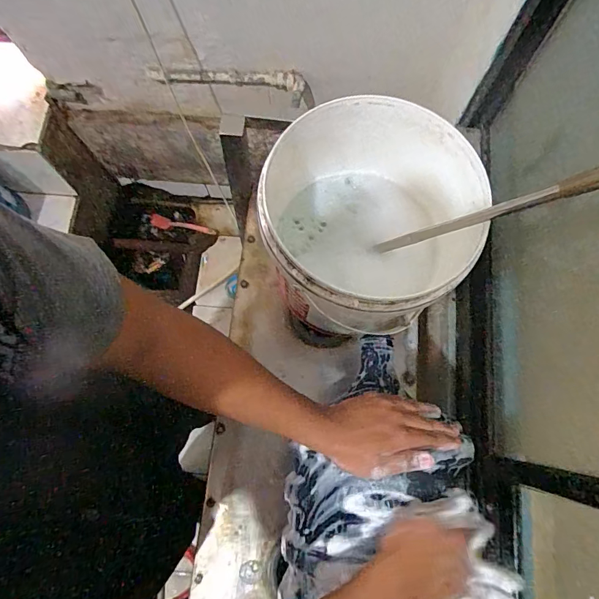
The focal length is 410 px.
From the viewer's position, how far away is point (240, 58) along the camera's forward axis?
1013mm

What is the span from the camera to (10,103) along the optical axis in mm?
1181

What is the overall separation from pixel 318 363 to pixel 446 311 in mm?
290

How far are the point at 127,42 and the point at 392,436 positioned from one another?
3.481 ft

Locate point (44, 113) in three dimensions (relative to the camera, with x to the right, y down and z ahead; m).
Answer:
(-0.715, -0.521, 1.142)

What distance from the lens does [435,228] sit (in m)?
0.579

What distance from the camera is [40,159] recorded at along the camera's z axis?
113.9 cm

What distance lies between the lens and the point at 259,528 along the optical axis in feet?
2.300

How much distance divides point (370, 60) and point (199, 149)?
0.595 metres

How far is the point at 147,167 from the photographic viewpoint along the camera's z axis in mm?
1421

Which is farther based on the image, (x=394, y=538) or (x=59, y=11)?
(x=59, y=11)

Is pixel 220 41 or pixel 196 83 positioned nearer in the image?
pixel 220 41

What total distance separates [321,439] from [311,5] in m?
0.932

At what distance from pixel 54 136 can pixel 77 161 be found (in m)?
0.112

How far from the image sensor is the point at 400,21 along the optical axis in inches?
37.91

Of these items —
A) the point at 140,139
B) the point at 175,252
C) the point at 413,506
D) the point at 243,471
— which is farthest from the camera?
the point at 175,252

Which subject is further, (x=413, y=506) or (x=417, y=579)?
(x=413, y=506)

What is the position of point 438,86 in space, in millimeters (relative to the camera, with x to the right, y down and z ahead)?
(371, -570, 1090)

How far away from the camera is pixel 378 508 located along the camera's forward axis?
481 mm

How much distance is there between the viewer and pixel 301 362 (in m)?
0.780

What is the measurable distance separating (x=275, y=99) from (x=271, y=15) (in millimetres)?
221

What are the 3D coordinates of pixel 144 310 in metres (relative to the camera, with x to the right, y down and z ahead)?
(-0.156, 0.011, 0.409)

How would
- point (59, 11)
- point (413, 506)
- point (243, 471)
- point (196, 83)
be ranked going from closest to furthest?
point (413, 506) → point (243, 471) → point (59, 11) → point (196, 83)
